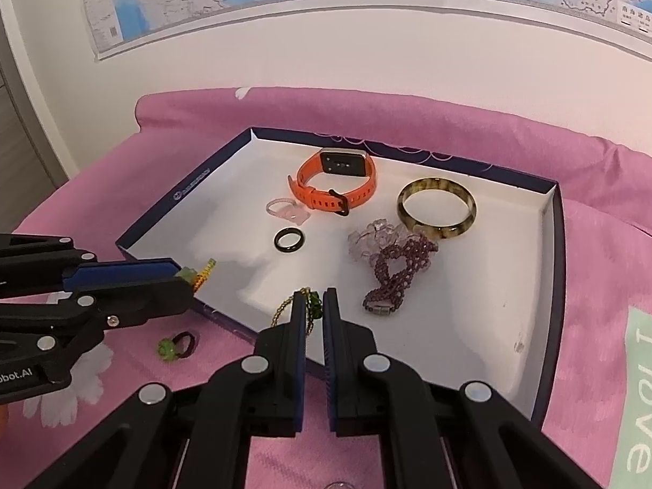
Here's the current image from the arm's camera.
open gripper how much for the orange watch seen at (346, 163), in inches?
Approx. 2.8 inches

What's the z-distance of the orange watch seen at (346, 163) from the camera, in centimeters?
Approx. 27.9 centimeters

